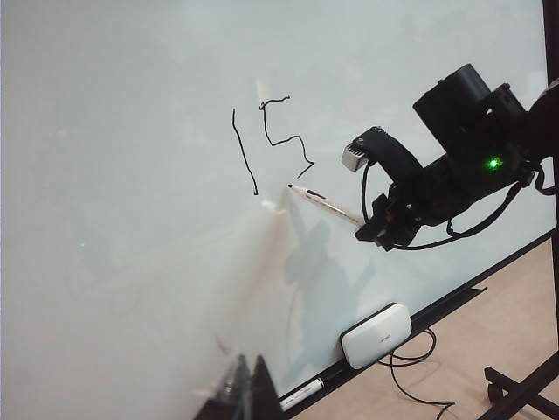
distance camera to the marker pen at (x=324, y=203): 54.4 centimeters
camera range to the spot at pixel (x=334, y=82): 56.4 centimeters
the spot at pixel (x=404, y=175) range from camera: 42.2 centimeters
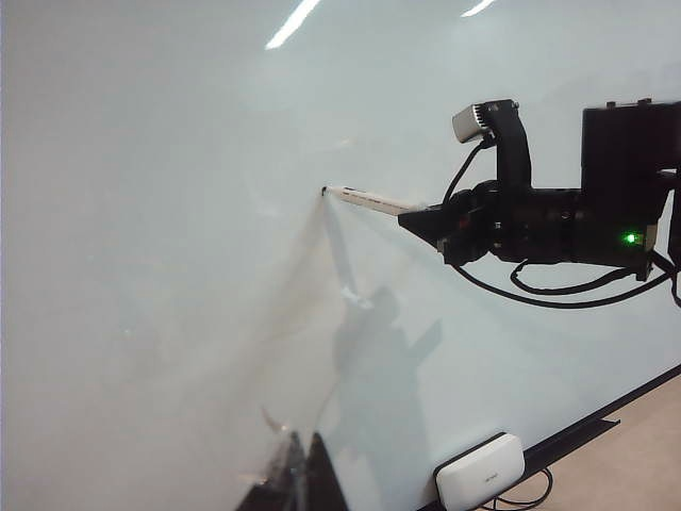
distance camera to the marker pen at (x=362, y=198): 49.9 centimeters
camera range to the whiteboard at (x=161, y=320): 47.9 centimeters
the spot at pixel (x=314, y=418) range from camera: 55.5 centimeters
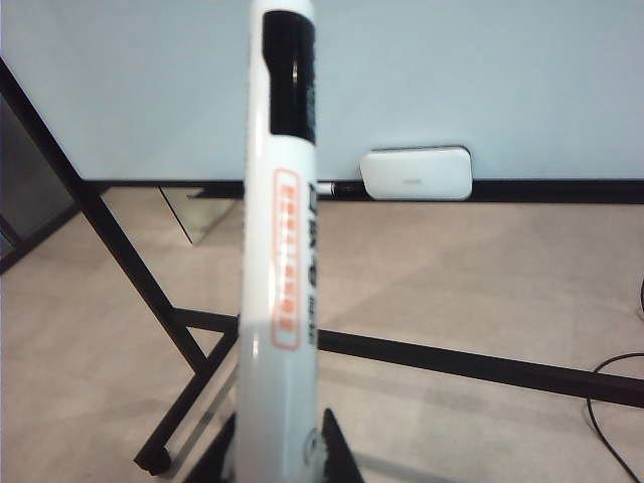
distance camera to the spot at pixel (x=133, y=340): 159.4 centimeters
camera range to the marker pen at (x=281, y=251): 8.3 centimeters
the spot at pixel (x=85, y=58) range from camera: 67.2 centimeters
